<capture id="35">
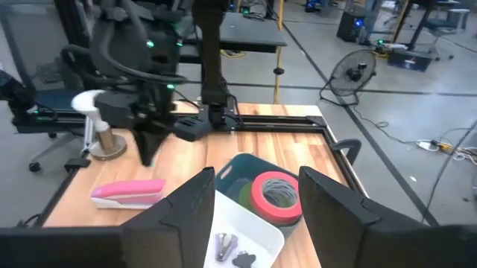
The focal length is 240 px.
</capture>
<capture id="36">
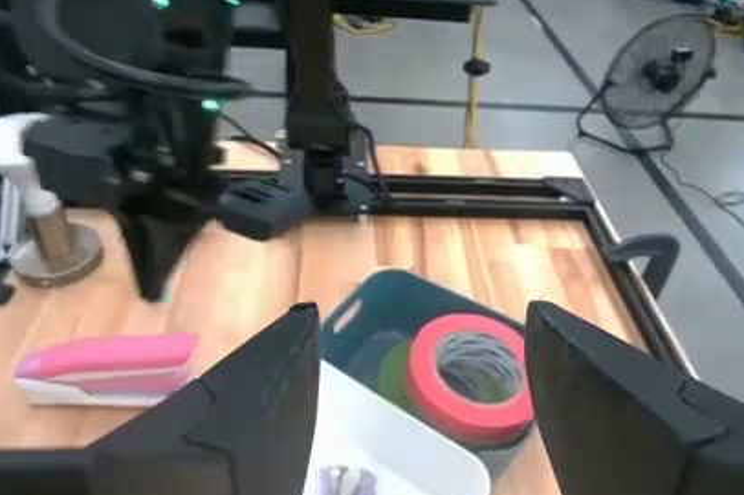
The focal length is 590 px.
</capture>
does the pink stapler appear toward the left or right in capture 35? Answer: left
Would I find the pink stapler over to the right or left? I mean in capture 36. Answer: left
